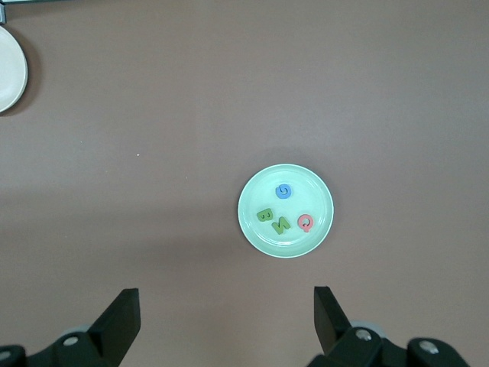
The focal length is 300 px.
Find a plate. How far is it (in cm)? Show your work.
Location: (286, 209)
Endpoints: (238, 210), (333, 210)
Apparent size = 333 - 238 = 95 px
True size ~ 19.9 cm
Depth = focal length * true size / apparent size = 300 * 19.9 / 95 = 62.8 cm
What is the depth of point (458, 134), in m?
0.602
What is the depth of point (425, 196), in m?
0.617
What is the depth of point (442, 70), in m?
0.594
